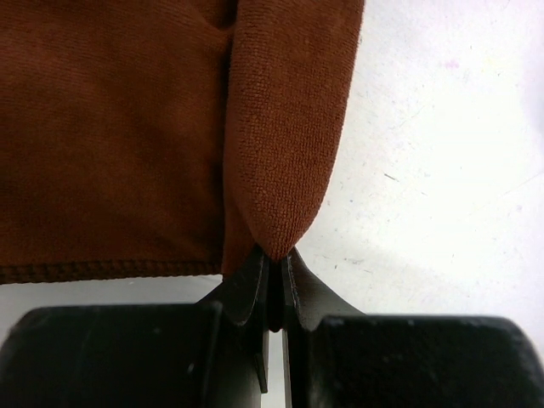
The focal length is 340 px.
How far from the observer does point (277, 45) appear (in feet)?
0.416

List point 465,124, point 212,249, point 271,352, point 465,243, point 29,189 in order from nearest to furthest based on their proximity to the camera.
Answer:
point 29,189 → point 212,249 → point 271,352 → point 465,124 → point 465,243

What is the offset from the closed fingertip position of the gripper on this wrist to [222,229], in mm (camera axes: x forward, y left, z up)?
(12, 26, 8)

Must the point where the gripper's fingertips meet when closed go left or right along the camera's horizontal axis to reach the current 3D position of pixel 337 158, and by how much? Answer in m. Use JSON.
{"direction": "right", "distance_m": 0.036}

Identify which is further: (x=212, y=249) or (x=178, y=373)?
(x=212, y=249)

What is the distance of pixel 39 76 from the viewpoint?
116 mm

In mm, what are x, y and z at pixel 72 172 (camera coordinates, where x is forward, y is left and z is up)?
(130, 81, 15)

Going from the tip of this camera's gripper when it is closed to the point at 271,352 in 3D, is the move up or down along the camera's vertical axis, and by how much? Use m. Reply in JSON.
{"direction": "down", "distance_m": 0.071}

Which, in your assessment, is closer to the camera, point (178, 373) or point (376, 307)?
point (178, 373)

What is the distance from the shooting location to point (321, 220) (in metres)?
0.199

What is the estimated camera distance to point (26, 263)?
0.132 meters

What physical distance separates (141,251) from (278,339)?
0.337 feet

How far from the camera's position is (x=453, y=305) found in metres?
0.273

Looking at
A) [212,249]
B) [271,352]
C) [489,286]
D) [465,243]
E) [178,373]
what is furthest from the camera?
[489,286]

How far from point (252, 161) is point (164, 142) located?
4.3cm

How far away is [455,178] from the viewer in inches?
9.43

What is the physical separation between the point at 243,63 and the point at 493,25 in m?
0.196

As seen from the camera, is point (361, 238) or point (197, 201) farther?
point (361, 238)

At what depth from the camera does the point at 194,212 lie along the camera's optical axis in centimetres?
15.4

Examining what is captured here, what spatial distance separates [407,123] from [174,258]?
0.160 metres

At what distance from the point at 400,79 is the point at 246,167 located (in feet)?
0.420

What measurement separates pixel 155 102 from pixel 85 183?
43mm

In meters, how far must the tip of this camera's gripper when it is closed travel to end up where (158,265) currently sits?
0.056

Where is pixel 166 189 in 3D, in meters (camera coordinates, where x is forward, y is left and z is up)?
(0.148, 0.050, 0.009)

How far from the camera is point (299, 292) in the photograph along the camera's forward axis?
8.8 cm

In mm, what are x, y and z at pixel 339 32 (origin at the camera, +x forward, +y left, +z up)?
(132, -24, 70)

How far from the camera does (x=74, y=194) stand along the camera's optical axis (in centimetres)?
13.3
